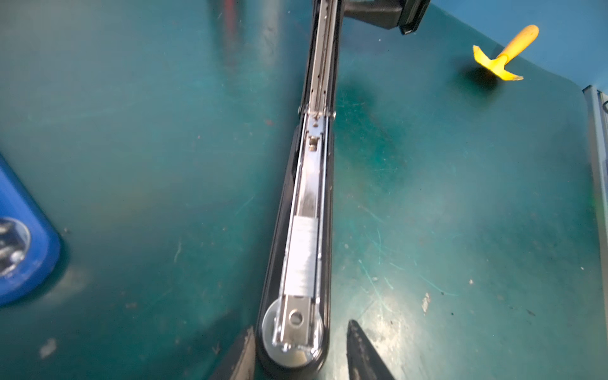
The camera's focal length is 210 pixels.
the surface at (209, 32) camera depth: 7.9 in.
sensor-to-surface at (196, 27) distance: 7.9 in.
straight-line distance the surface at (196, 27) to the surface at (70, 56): 3.9 in.
